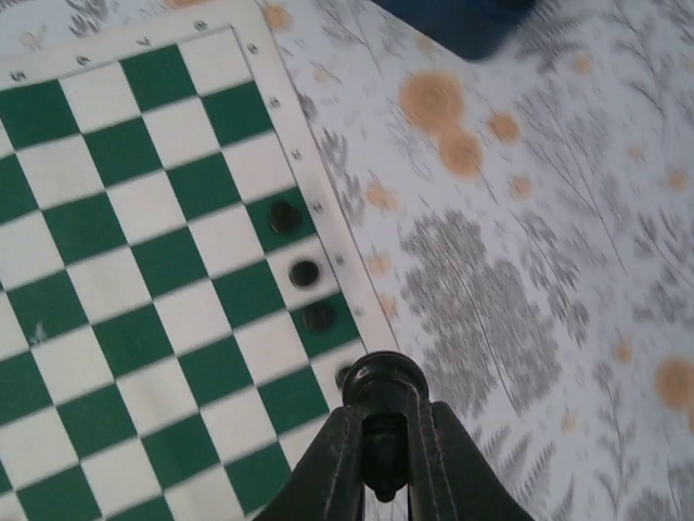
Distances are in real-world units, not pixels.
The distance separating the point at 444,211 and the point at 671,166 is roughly 18.8 centimetres.
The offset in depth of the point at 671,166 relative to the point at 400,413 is 24.8 centimetres.
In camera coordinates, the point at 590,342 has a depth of 32.7 centimetres.
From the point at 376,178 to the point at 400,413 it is 24.1 centimetres.
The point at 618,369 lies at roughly 32.8 centimetres from the camera.
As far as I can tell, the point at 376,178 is 31.7 centimetres from the camera.
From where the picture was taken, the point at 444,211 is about 32.0 centimetres away.
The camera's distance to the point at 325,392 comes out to 30.6 centimetres.
